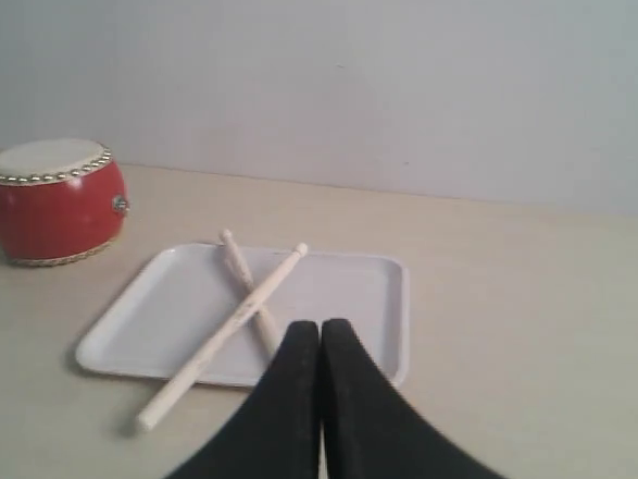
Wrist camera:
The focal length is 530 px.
Looking through the camera, the tray at pixel (162, 309) is about 487 millimetres away.
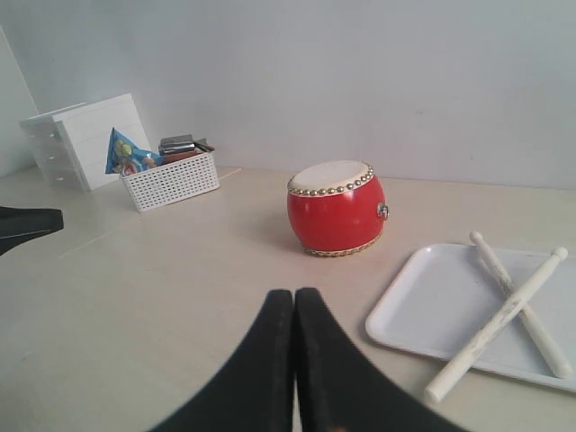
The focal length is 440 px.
Looking through the camera, the white drawer box at pixel (77, 136) is about 1302 millimetres away.
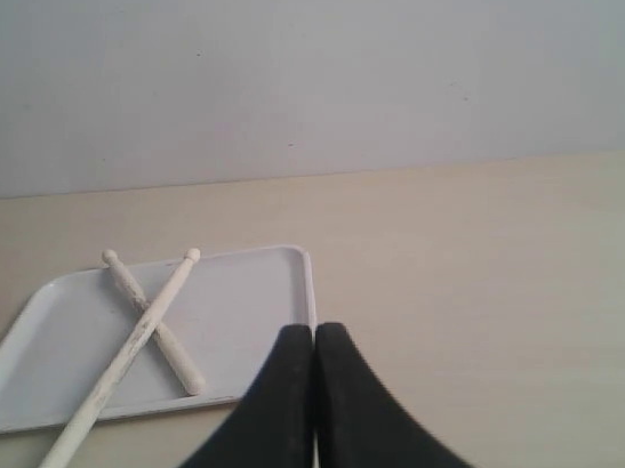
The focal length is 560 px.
Looking through the camera, the white tray at pixel (249, 300) is about 492 millimetres away.
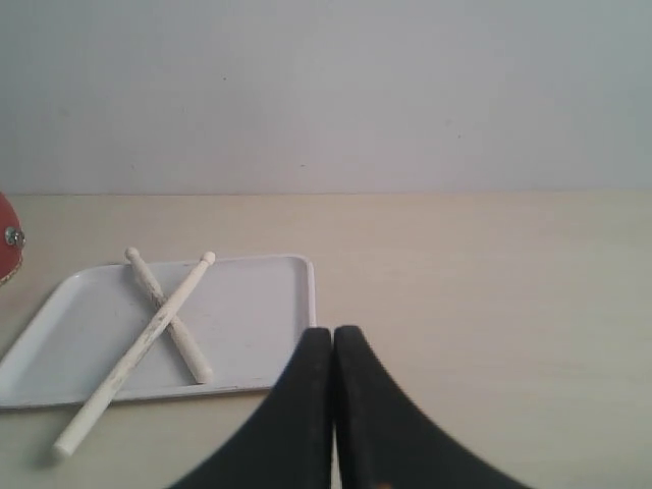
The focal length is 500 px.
Looking through the camera, point (576, 30) is about 561 millimetres away.
